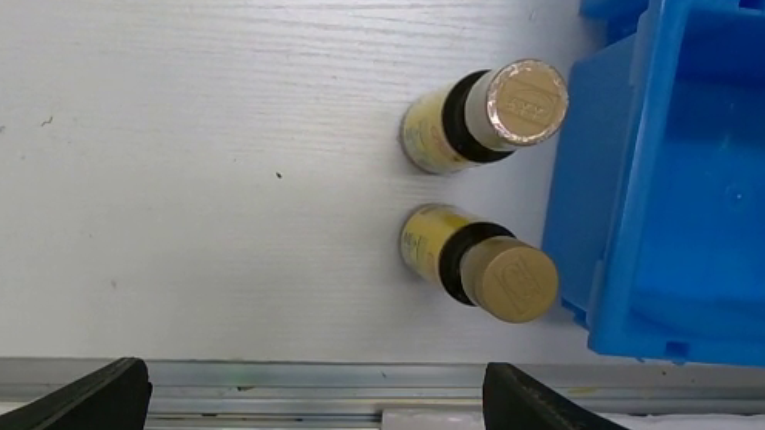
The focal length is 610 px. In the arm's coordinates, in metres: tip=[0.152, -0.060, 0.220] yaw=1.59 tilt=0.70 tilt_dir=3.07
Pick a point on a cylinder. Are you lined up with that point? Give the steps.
Cylinder: pixel (463, 253)
Spot straight below the gripper: (301, 269)
Gap right in the picture ≈ 0.062 m
Gap up in the picture ≈ 0.021 m
Picture right, in the arm's axes = (cos(yaw), sin(yaw)) = (cos(1.59), sin(1.59)) = (-0.019, 1.000)
Picture up, in the arm's axes = (-sin(yaw), cos(yaw)) = (-1.000, -0.019)
Move = gap right · picture right + gap up · picture up = 0.062 · (-0.019, 1.000) + 0.021 · (-1.000, -0.019) = (-0.022, 0.062) m
Target = tip + move = (0.152, -0.060) + (-0.022, 0.062) = (0.130, 0.002) m
Length of the move = √((-0.022)² + 0.062²) = 0.066 m
Lined up (within 0.02 m)? 0.066 ≥ 0.02, so no
